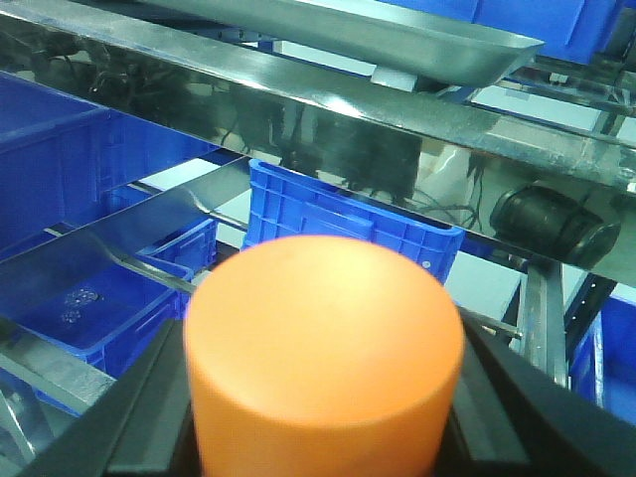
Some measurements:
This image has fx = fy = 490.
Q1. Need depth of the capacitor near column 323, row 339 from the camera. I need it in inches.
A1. roughly 3.2 in

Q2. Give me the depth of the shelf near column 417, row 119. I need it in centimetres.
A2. roughly 21.3 cm

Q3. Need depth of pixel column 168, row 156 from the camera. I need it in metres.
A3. roughly 0.981 m

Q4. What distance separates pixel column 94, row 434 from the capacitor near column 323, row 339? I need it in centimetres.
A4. roughly 3.6 cm

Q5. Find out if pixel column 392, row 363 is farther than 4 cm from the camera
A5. yes

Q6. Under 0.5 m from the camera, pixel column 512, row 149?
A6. yes

